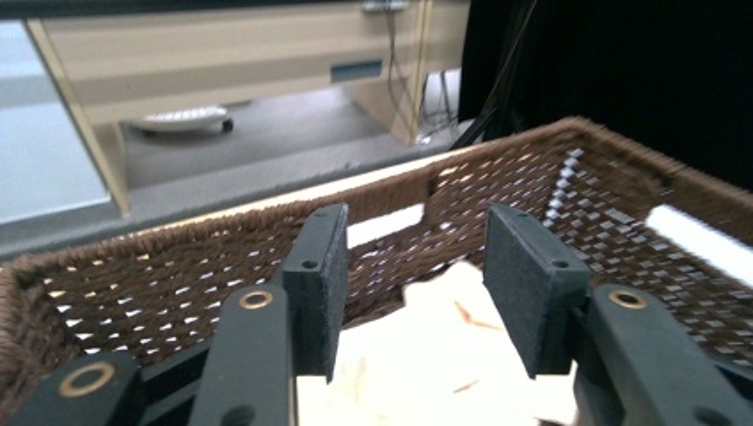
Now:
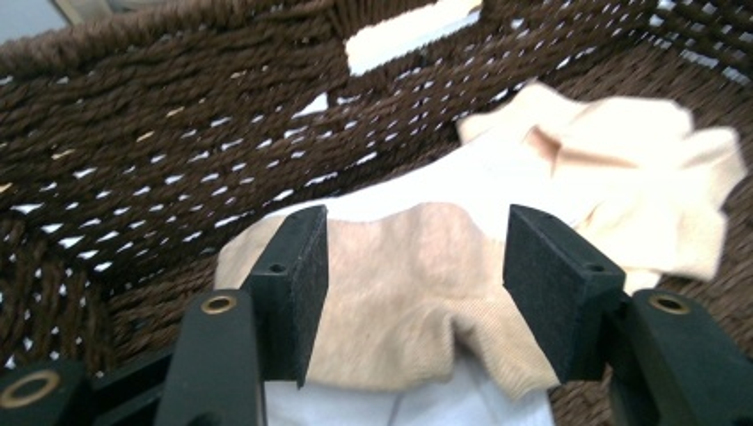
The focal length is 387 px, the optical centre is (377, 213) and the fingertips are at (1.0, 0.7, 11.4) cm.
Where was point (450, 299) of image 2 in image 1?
out of view
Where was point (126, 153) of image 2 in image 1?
[167, 302]
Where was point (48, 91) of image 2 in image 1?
[135, 263]
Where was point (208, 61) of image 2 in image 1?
[237, 247]
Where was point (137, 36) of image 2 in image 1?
[200, 234]
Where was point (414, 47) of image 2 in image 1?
[373, 238]
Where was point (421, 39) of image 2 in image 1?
[378, 234]
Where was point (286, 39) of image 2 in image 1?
[289, 236]
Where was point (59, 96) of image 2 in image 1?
[140, 267]
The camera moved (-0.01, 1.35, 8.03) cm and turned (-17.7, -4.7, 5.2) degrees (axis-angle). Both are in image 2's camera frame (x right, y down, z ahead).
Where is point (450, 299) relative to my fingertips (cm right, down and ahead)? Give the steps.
Same point in image 1: out of view, so can't triangulate
Depth: about 13.3 cm
Right of the camera = (x - centre x) * depth / focal length = (450 - 377) * 13.3 / 387 = 2.5 cm
Down from the camera = (y - centre y) * depth / focal length = (299 - 213) * 13.3 / 387 = 3.0 cm
Offset = (right, down, depth) - fingertips = (2.5, 3.0, 13.3) - (1.0, 0.7, 11.4) = (1.5, 2.3, 1.9) cm
Between the fingers? no
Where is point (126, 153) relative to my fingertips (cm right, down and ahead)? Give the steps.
Same point in image 1: (167, 302)
Lens distortion: small
With the camera's turn undone = (167, 302) rotated by (17.7, 4.7, -5.2) degrees = (215, 196)
Disparity in x = 215 - 126 = 89 px
Pixels from centre = 215 - 377 = -162 px
Depth = (focal length * move right - pixels from centre * move ahead) / disparity = (387 * (-0.01) - (-162) * 8.03) / 89 = (-3.87 - (-1300.86)) / 89 = 1296.99 / 89 = 14.6 cm
Right of the camera = (x - centre x) * depth / focal length = (126 - 377) * 14.6 / 387 = -9.5 cm
Down from the camera = (y - centre y) * depth / focal length = (153 - 213) * 14.6 / 387 = -2.3 cm
Offset = (right, down, depth) - fingertips = (-9.5, -2.3, 14.6) - (1.0, 0.7, 11.4) = (-10.5, -3.0, 3.2) cm
Between the fingers? no
